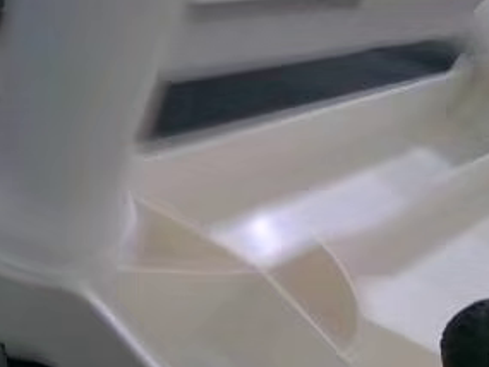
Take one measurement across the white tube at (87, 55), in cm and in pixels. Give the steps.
Actual span ≈ 3.9 cm
Edges: (5, 32), (155, 75)
Span in the image = √((155 − 5)² + (75 − 32)²) = 156 px
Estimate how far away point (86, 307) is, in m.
0.191
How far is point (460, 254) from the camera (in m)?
0.340
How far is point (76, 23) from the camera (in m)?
0.157
